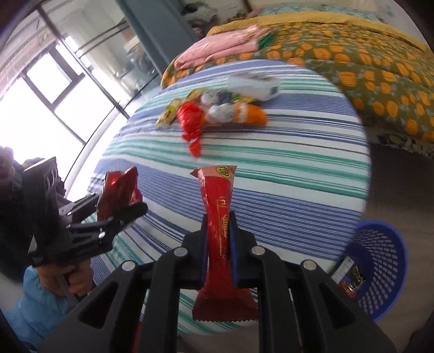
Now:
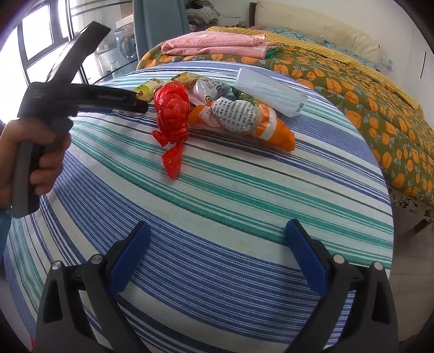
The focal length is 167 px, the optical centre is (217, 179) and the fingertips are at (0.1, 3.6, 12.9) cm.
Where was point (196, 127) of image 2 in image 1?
[205, 126]
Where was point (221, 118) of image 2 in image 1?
[215, 118]
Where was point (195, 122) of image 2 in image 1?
[203, 123]
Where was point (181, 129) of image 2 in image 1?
[196, 130]
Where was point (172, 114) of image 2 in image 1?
[188, 123]
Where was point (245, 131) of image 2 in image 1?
[230, 121]
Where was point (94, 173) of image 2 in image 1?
[153, 168]
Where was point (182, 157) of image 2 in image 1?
[201, 145]
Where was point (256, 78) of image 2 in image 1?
[239, 79]
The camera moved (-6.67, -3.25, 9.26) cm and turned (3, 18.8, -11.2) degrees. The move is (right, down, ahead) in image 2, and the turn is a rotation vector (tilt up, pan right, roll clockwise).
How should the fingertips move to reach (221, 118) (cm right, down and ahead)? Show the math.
Match in image 1: (215, 118)
Lens distortion: small
Corrected for the turn = (215, 118) rotated by (-3, -18.8, 11.2) degrees = (171, 120)
Parallax in x = 171 - 221 = -50 px
Pixels from centre = 171 - 217 = -46 px
Depth = (focal length * move right - pixels from centre * move ahead) / parallax = (167 * (-6.67) - (-46) * 9.26) / (-50) = (-1113.89 - (-425.96)) / (-50) = -687.93 / (-50) = 13.8 cm
Right of the camera ~ 0.3 cm
Down from the camera ~ -5.3 cm
From the fingertips = (right, down, depth) - fingertips = (0.3, -5.3, 13.8) - (0.1, 3.6, 12.9) = (0.2, -8.9, 0.9) cm
Would closing now pinch that exact spot? no
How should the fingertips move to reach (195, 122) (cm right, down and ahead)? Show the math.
Match in image 1: (203, 123)
Lens distortion: small
Corrected for the turn = (203, 123) rotated by (-3, -18.8, 11.2) degrees = (157, 122)
Parallax in x = 157 - 195 = -38 px
Pixels from centre = 157 - 217 = -60 px
Depth = (focal length * move right - pixels from centre * move ahead) / parallax = (167 * (-6.67) - (-60) * 9.26) / (-38) = (-1113.89 - (-555.6)) / (-38) = -558.29 / (-38) = 14.7 cm
Right of the camera ~ -1.9 cm
Down from the camera ~ -5.3 cm
From the fingertips = (right, down, depth) - fingertips = (-1.9, -5.3, 14.7) - (0.1, 3.6, 12.9) = (-2.0, -8.9, 1.8) cm
Would closing now pinch that exact spot? no
